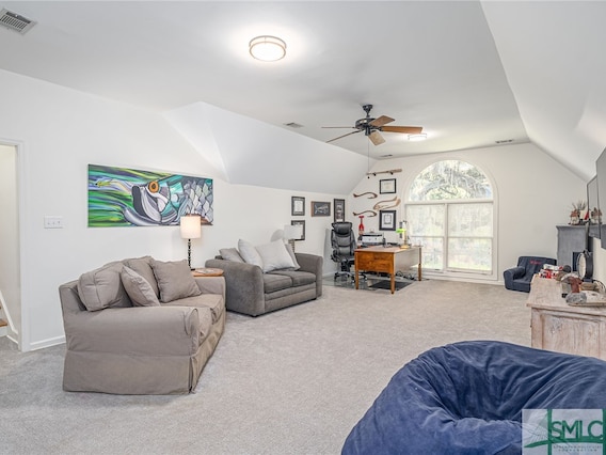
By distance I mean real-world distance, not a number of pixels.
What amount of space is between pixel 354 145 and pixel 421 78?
307 cm

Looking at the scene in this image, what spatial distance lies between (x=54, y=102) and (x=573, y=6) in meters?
4.09

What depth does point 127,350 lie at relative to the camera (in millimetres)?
2488

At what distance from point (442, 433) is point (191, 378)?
77.3 inches

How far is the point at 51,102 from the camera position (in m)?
3.46

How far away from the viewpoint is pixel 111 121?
3960mm

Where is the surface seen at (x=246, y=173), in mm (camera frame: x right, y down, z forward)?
(-873, -835, 5566)

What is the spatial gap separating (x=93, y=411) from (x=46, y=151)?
253 cm

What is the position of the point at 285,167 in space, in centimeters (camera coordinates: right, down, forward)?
(-30, -102, 613)

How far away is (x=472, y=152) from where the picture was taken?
6989 mm

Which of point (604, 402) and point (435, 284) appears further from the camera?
point (435, 284)

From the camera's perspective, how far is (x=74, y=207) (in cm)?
364

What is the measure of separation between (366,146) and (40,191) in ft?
16.7

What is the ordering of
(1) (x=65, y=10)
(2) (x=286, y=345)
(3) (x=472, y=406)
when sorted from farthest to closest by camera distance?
(2) (x=286, y=345) > (1) (x=65, y=10) > (3) (x=472, y=406)

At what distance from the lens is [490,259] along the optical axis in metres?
6.93

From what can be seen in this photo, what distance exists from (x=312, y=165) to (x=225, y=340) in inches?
152

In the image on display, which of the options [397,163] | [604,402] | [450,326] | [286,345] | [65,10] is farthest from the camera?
[397,163]

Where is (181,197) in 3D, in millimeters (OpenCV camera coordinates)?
(-1605, -402, 4718)

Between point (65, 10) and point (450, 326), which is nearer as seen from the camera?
point (65, 10)

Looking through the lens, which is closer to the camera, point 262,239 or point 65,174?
point 65,174

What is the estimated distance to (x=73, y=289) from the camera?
8.47 feet

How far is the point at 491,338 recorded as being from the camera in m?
3.79

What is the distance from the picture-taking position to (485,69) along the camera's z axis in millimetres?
3302
